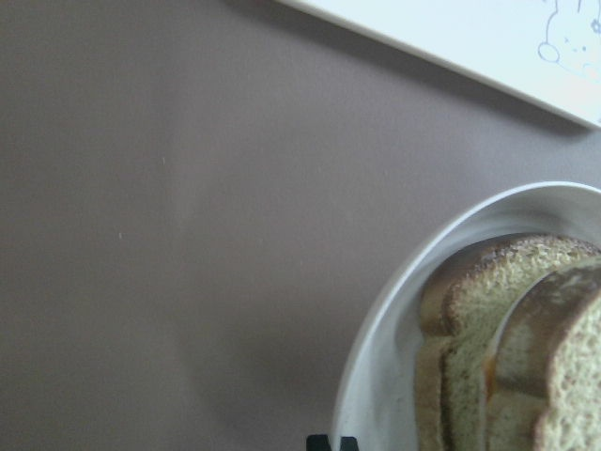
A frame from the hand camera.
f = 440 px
Quick one: depth of the spot at [204, 334]?
~21 centimetres.
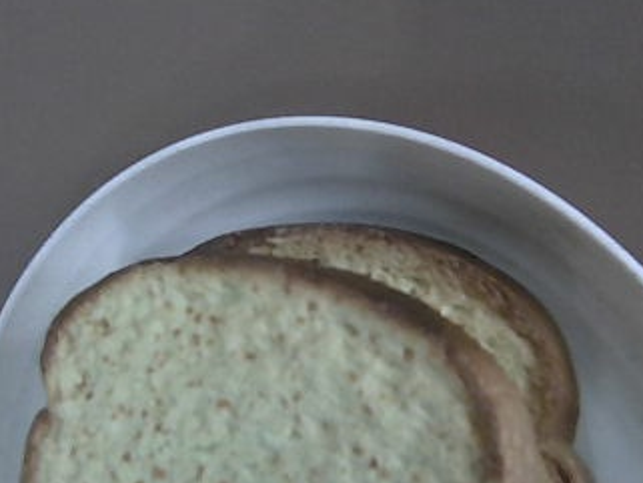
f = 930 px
Quick one: depth of the spot at [577, 125]?
~19 centimetres.
